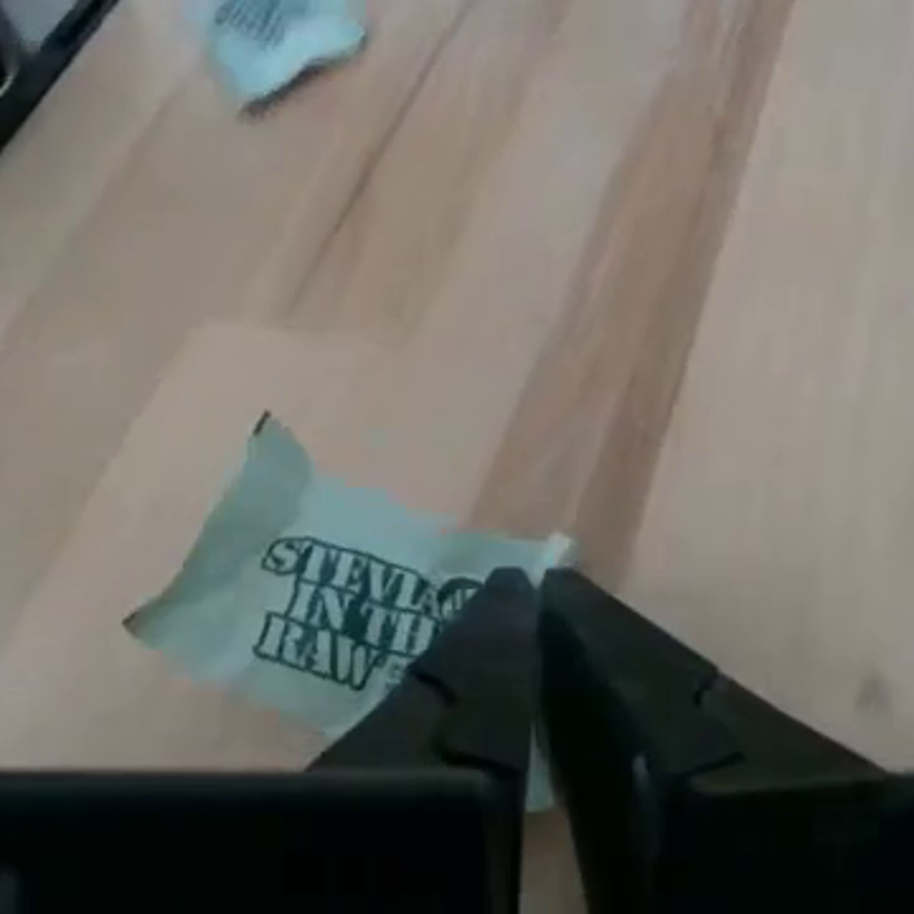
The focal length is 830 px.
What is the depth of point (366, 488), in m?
0.126
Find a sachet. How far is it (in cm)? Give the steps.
Position in the image: (333, 597)
Edge pixels: (293, 714), (386, 495)
Apparent size = sqrt((386 - 293)^2 + (714 - 495)^2) = 238 px
Actual size ≈ 3.4 cm
Distance from the camera = focal length * actual size / apparent size = 830 * 3.4 / 238 = 11.9 cm
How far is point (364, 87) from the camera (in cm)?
17.1
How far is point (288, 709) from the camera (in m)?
0.111
